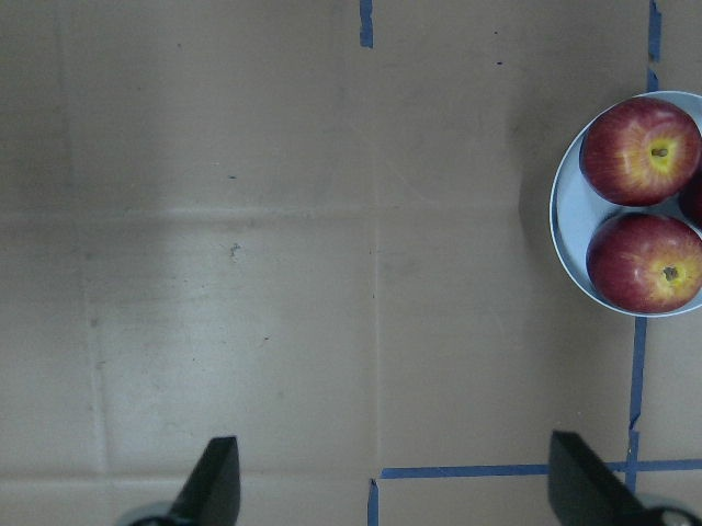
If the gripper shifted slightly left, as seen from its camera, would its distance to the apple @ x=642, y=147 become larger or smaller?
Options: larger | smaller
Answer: larger
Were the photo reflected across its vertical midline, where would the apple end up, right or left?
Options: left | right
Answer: left
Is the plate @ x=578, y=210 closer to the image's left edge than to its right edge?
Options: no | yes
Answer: no
